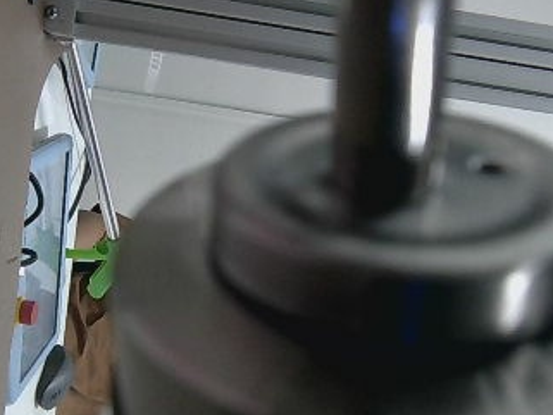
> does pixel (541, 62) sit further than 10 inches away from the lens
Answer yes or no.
Yes.
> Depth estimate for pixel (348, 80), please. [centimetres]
Its depth is about 14.6 centimetres.
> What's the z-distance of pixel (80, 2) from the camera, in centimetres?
Looks like 56.5 centimetres.
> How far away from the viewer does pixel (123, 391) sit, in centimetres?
It's about 15.6 centimetres away.
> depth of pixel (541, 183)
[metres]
0.182 metres from the camera.
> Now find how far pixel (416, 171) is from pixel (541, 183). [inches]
I get 1.7 inches.
